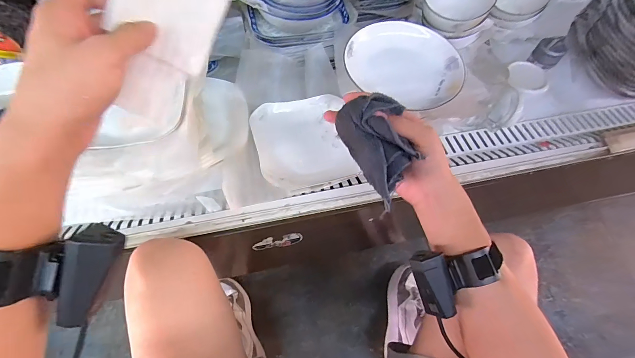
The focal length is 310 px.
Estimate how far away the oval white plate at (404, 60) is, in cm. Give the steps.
Endpoints: (344, 66), (464, 66)
Real span ≈ 20.4 cm
Span in the image = 464 - 344 = 120 px
Distance from the camera = focal length · real span / span in the image = 310 · 20.4 / 120 = 52.7 cm
